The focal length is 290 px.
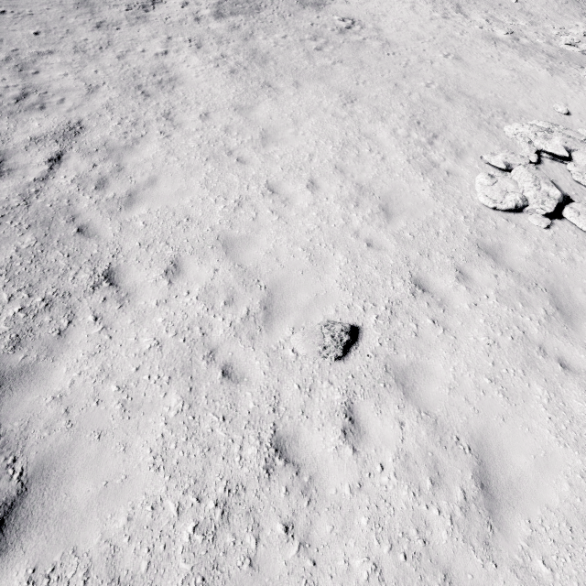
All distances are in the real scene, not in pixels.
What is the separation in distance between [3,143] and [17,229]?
2.83 meters

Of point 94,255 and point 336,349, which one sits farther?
point 94,255

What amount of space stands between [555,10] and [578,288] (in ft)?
113

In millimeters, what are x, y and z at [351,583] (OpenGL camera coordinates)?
(675, -3374, -3400)

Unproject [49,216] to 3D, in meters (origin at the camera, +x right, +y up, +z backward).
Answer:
(-4.80, 1.51, -5.79)

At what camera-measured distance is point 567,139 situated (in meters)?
9.24

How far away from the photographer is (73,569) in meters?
3.11

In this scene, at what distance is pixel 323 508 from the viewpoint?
378 centimetres

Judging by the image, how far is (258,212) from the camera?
6.82 m

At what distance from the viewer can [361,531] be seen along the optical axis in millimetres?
3693

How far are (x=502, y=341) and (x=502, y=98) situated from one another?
39.7 ft

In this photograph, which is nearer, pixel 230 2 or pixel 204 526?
pixel 204 526

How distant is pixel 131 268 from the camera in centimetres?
553

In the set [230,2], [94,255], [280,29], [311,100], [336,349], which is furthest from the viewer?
[230,2]

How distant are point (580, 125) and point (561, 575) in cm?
1459

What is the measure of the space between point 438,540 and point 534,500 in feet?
5.22

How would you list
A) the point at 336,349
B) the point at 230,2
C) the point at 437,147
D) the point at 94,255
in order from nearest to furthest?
the point at 336,349 → the point at 94,255 → the point at 437,147 → the point at 230,2

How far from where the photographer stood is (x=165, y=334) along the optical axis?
4848mm

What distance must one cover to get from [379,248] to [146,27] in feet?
42.7

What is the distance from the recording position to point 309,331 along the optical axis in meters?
5.11

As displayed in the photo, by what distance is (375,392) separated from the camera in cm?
473

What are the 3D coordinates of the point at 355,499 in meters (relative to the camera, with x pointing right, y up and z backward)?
(0.83, -2.74, -3.88)

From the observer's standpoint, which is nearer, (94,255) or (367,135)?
(94,255)
